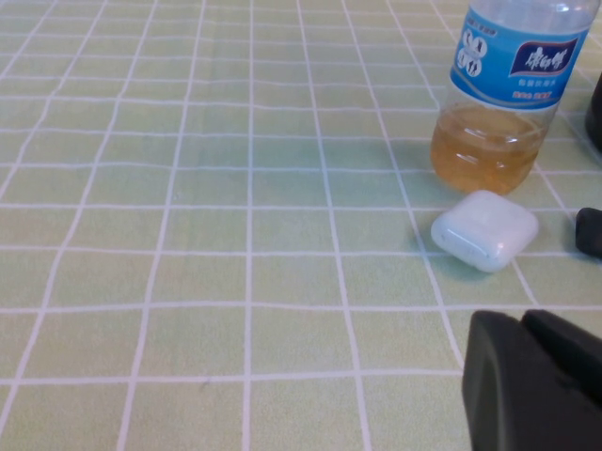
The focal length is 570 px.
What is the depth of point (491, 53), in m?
0.29
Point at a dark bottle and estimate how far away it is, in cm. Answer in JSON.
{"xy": [594, 113], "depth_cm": 40.1}
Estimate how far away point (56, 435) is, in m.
0.22
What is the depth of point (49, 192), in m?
0.33
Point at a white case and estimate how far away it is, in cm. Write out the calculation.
Pixel: (485, 229)
Opposite edges: (451, 209), (521, 251)
Apparent size = sqrt((521 - 451)^2 + (251 - 209)^2) = 82 px
True size ≈ 4.1 cm
Depth = focal length * true size / apparent size = 570 * 4.1 / 82 = 28.5 cm
